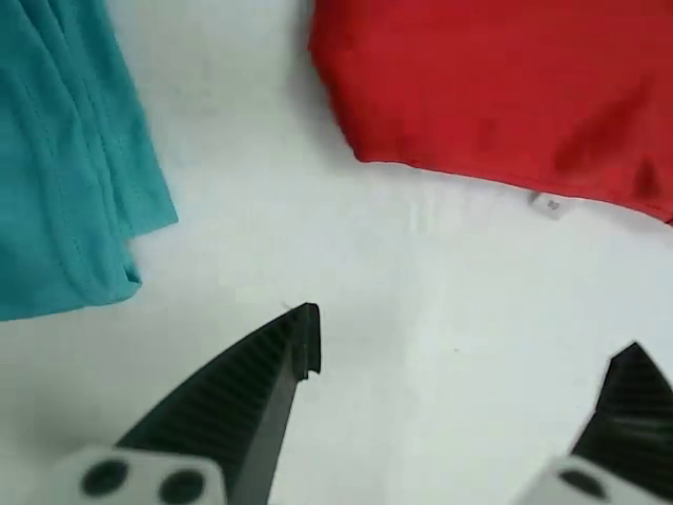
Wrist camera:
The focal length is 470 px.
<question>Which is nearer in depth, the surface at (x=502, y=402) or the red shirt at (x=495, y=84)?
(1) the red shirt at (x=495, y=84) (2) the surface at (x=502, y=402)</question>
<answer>1</answer>
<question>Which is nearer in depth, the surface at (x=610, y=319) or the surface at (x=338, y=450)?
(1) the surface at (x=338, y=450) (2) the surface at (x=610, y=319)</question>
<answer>2</answer>
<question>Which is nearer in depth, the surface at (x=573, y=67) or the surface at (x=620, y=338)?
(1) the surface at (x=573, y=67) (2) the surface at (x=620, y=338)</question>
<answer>1</answer>
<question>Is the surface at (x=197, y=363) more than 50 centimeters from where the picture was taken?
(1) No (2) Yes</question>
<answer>1</answer>
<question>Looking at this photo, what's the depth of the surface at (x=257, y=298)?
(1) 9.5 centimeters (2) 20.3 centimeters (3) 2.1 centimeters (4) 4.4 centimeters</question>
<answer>2</answer>
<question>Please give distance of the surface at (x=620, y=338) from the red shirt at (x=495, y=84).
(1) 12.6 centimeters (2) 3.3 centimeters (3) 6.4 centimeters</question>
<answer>1</answer>
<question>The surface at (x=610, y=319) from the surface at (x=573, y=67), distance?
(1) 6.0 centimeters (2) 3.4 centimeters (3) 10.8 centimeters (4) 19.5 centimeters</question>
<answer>3</answer>
